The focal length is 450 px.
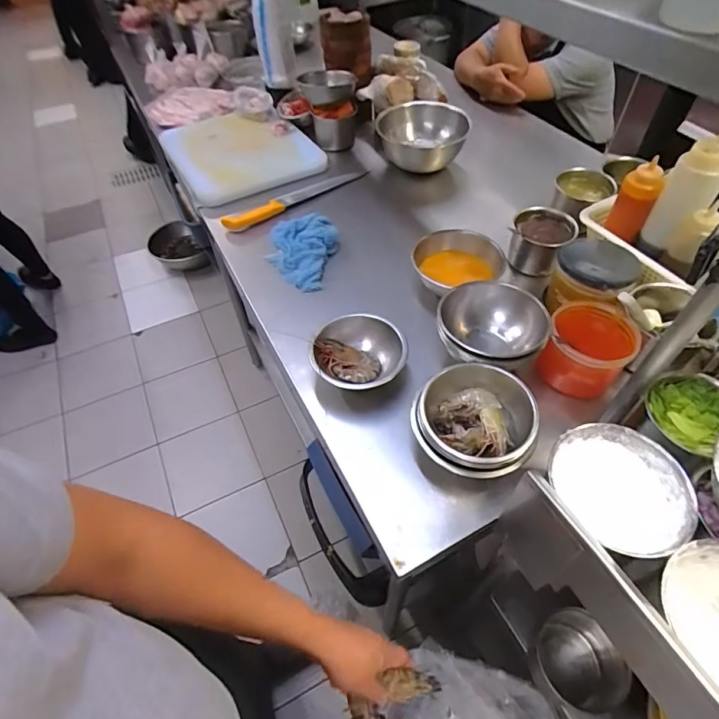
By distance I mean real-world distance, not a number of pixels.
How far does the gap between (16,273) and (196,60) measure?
122.7 cm

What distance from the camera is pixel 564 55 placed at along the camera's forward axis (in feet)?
4.423

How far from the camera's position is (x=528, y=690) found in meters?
0.762

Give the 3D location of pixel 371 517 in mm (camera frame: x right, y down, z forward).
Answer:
(16, 219, 617)

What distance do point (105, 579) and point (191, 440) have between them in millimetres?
1291

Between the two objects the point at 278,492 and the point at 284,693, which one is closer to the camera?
the point at 284,693

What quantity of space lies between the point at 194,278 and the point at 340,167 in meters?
1.138

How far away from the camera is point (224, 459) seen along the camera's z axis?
1.542m

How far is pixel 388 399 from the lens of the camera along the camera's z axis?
2.433ft

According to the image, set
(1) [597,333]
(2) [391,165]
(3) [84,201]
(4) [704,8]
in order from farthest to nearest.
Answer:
(3) [84,201] > (2) [391,165] > (1) [597,333] > (4) [704,8]

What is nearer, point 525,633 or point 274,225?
point 525,633

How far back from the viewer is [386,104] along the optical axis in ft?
3.634

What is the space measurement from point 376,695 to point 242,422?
1205 millimetres

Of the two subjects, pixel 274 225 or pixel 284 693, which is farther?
pixel 284 693

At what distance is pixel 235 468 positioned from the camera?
1.522m

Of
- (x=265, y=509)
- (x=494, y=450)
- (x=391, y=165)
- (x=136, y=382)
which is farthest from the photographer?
(x=136, y=382)

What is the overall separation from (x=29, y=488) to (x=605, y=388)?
73.1 centimetres

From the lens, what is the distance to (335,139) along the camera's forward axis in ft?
3.915

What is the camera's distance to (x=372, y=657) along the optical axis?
0.505 m

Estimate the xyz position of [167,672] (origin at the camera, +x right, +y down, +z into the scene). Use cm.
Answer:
(-14.0, 22.8, 32.4)

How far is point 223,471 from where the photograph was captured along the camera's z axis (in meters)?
1.523

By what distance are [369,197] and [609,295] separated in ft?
1.942

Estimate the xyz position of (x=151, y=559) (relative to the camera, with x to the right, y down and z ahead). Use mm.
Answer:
(-176, 170, 378)
